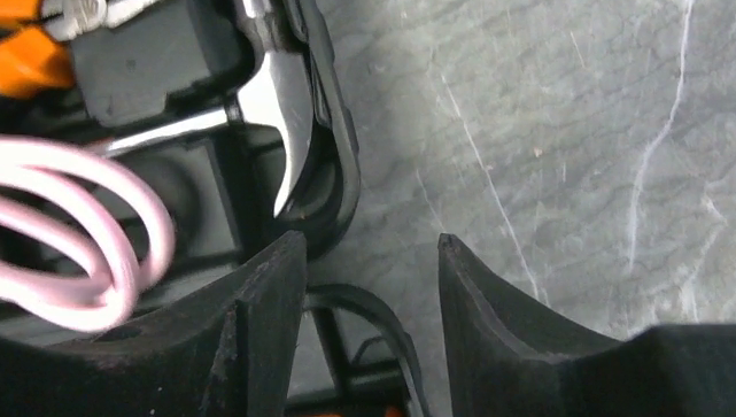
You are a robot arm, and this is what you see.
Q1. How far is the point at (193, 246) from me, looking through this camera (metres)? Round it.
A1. 0.17 m

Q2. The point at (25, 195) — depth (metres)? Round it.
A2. 0.17 m

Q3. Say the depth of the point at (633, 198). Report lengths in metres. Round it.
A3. 0.17 m

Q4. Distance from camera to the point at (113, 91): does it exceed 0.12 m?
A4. yes

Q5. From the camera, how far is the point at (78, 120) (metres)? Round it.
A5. 0.18 m

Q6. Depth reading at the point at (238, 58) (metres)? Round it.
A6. 0.16 m

